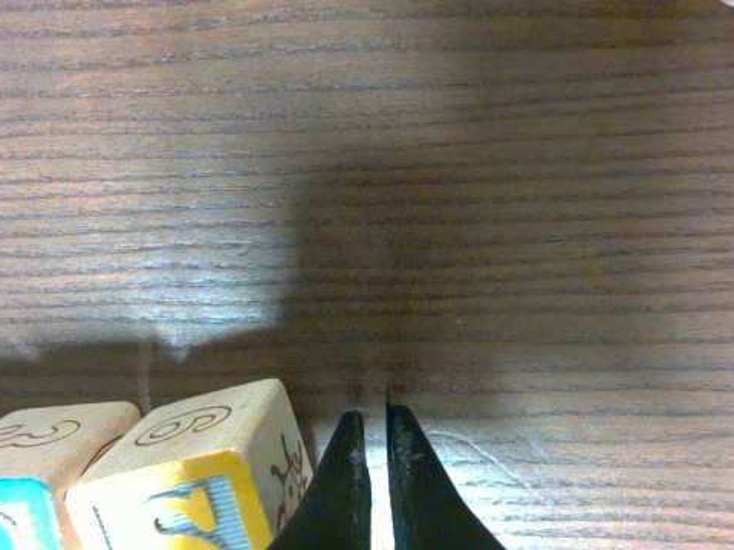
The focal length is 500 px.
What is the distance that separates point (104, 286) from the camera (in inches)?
4.01

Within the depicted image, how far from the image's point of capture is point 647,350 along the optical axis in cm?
10.0

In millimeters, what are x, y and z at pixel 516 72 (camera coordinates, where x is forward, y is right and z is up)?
(93, 28, 38)

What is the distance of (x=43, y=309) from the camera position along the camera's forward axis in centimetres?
10.3

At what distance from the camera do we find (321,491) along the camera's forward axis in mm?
65

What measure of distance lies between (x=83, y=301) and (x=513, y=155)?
92 mm

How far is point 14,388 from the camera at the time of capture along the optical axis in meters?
0.106

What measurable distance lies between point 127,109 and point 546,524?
122 millimetres

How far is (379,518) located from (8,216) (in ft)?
0.329

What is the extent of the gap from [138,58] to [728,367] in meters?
0.132

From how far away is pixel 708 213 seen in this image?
0.313 ft

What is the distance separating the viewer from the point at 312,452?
0.347 ft

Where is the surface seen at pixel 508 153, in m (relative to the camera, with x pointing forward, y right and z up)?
(0.095, 0.027, 0.023)

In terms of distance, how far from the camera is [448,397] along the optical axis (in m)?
0.103

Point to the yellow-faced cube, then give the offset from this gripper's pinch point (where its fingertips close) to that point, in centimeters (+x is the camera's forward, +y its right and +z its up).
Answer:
(194, 465), offset (-1.9, -2.6, 0.5)
